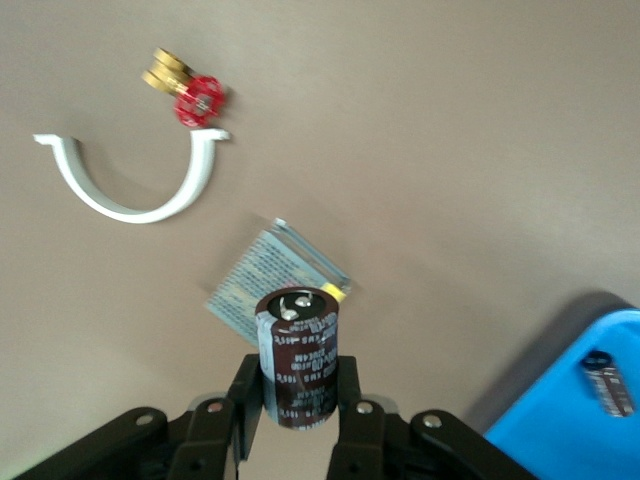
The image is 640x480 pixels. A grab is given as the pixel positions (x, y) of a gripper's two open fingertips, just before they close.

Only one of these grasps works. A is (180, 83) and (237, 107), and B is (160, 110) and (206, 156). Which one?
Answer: A

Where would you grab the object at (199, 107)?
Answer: [[180, 86], [225, 122]]

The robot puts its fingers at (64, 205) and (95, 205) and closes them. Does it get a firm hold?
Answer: No

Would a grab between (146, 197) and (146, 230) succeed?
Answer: Yes

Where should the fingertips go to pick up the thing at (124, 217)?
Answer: [[145, 200], [149, 228]]

